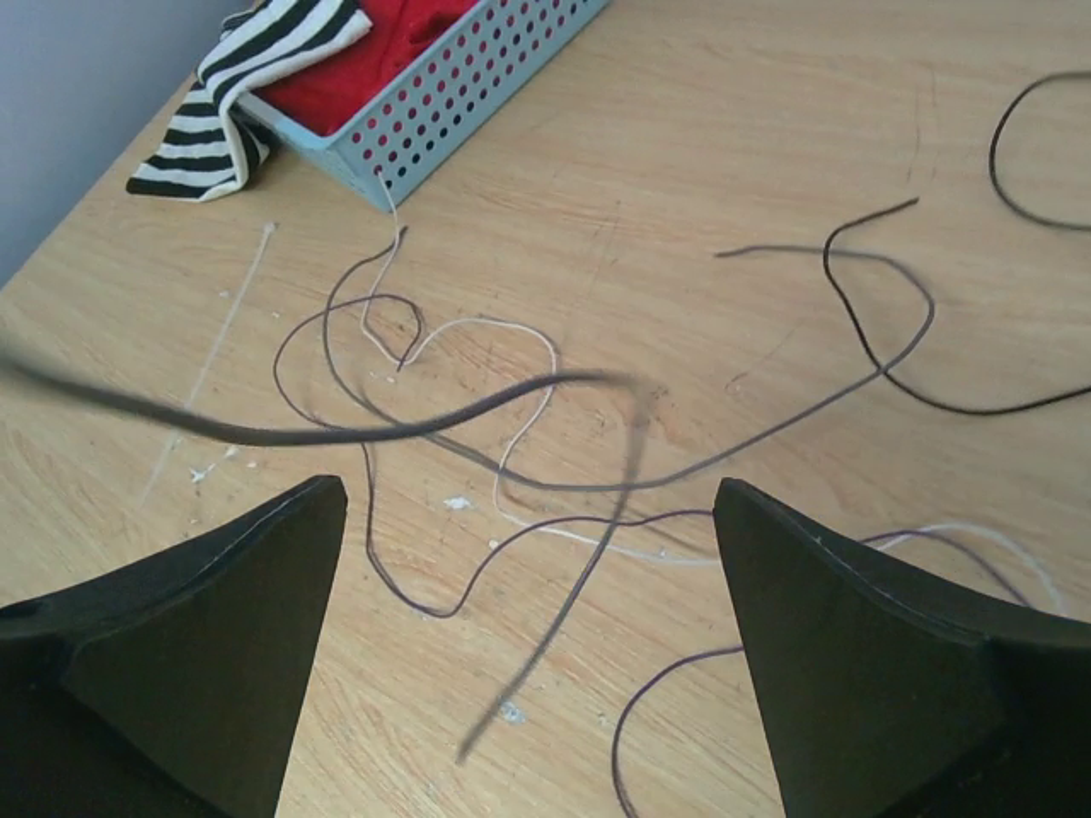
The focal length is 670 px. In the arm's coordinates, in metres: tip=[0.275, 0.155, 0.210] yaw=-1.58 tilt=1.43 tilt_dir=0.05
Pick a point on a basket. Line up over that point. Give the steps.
Basket: pixel (399, 137)
Going straight down, the gripper lands at: (664, 652)
Gap right in the picture ~ -0.145 m
Gap up in the picture ~ 0.359 m
Picture right, in the arm's axes = (cos(yaw), sin(yaw)) = (cos(-1.58), sin(-1.58)) = (-0.009, -1.000)
Picture up, in the arm's axes = (-sin(yaw), cos(yaw)) = (1.000, -0.009)
Move = gap right * picture right + gap up * picture up = -0.145 * (-0.009, -1.000) + 0.359 * (1.000, -0.009) = (0.360, 0.142) m
New position = tip + move = (0.275, 0.155) + (0.360, 0.142) = (0.635, 0.297) m
Distance to move = sqrt(0.360**2 + 0.142**2) = 0.387 m
Already lined up (within 0.02 m)? 0.387 >= 0.02, so no
